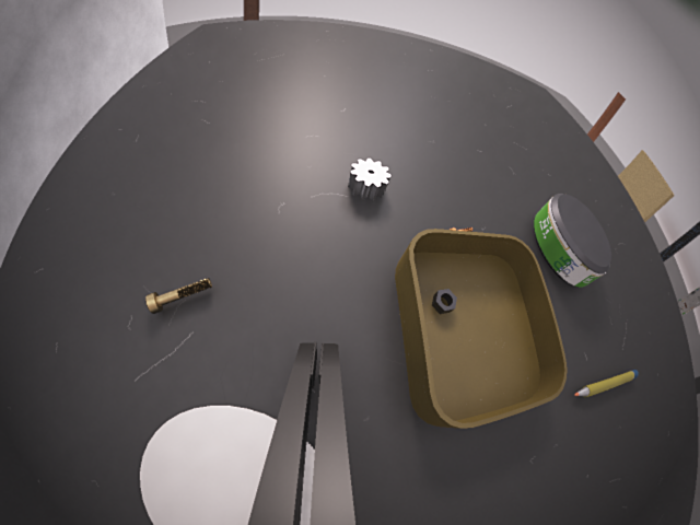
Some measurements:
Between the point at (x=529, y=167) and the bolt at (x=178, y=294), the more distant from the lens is the point at (x=529, y=167).
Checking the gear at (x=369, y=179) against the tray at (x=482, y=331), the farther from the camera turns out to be the gear.
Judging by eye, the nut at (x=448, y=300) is 16.0 cm from the camera.
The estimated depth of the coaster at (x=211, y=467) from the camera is 9.7 cm.
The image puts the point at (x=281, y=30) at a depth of 38.9 cm.
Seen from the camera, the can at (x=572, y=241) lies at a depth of 17.0 cm.
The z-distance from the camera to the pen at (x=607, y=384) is 14.2 cm.
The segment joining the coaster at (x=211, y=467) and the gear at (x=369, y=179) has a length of 19.4 cm.
